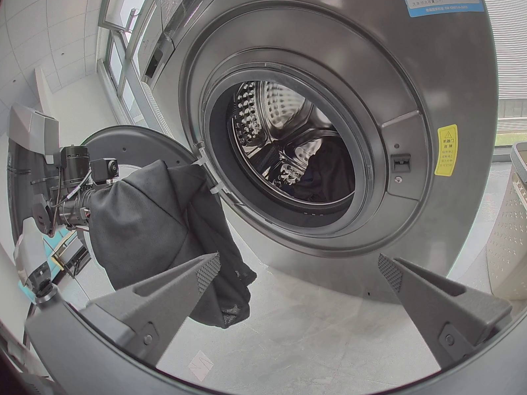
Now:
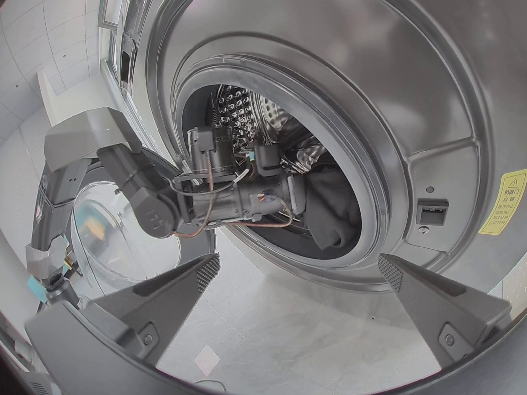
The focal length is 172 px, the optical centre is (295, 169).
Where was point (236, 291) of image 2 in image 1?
hidden
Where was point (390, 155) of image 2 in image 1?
[369, 124]
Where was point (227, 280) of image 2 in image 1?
hidden
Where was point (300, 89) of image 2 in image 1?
[314, 84]
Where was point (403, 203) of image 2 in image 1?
[381, 158]
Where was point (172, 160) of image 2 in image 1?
[190, 147]
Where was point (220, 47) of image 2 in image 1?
[257, 54]
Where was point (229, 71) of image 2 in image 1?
[264, 70]
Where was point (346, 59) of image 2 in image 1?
[341, 67]
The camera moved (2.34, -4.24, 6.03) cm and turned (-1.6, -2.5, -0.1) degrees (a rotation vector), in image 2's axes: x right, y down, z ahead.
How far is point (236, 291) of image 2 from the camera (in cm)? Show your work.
In image 1: hidden, so can't triangulate
Depth by eye ≈ 59.3 cm
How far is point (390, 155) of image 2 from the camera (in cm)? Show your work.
In image 1: (369, 124)
Lens distortion: too large to triangulate
Depth by eye ≈ 9.8 cm
